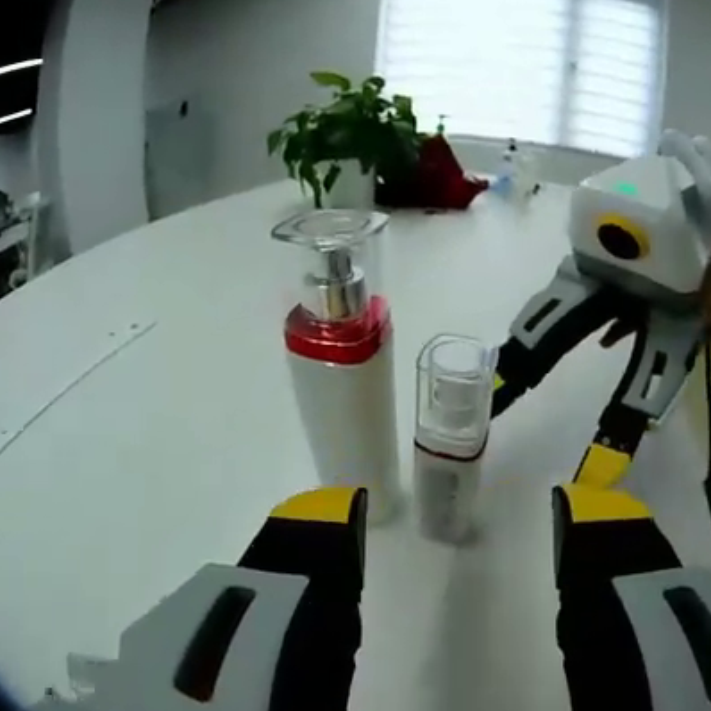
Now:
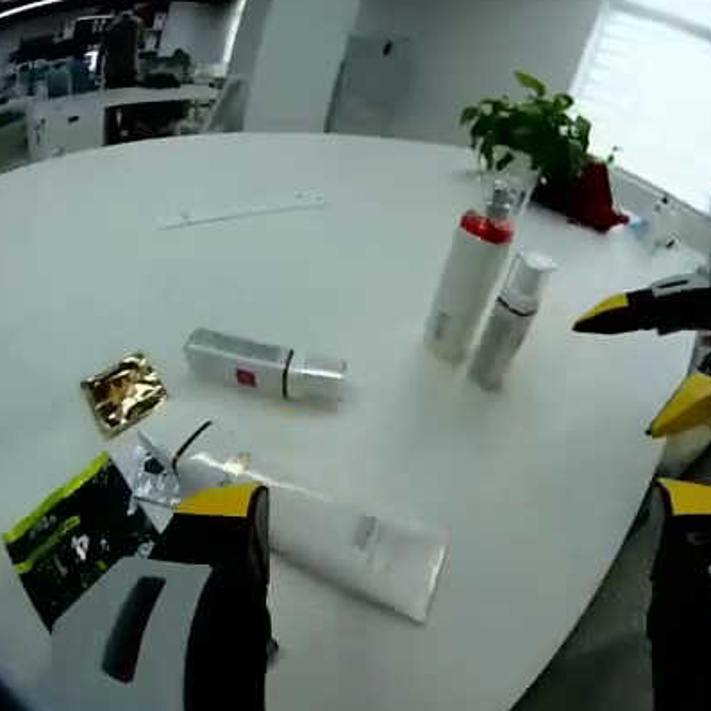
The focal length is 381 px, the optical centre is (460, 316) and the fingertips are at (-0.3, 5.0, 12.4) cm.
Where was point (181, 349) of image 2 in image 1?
out of view
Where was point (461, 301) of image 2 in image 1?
[354, 450]
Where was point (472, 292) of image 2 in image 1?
[363, 432]
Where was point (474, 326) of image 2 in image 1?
[391, 472]
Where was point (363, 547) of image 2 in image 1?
out of view
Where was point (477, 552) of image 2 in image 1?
out of view
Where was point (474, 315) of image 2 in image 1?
[383, 463]
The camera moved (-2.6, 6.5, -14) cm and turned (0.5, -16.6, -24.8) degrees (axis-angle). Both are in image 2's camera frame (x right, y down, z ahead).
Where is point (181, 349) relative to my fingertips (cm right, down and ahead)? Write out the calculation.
In image 1: out of view, so can't triangulate
Depth ≈ 24.5 cm
Right of the camera ≈ -22.5 cm
Down from the camera ≈ 2.6 cm
Offset = (right, down, depth) − fingertips = (-22.5, 2.6, 24.5) − (-0.3, 5.0, 12.4) = (-22.2, -2.4, 12.1) cm
Between the fingers? no
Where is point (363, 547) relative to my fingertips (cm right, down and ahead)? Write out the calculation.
In image 1: out of view, so can't triangulate
Depth ≈ 16.9 cm
Right of the camera ≈ -5.1 cm
Down from the camera ≈ 12.1 cm
Offset = (right, down, depth) − fingertips = (-5.1, 12.1, 16.9) − (-0.3, 5.0, 12.4) = (-4.8, 7.1, 4.5) cm
Between the fingers? no
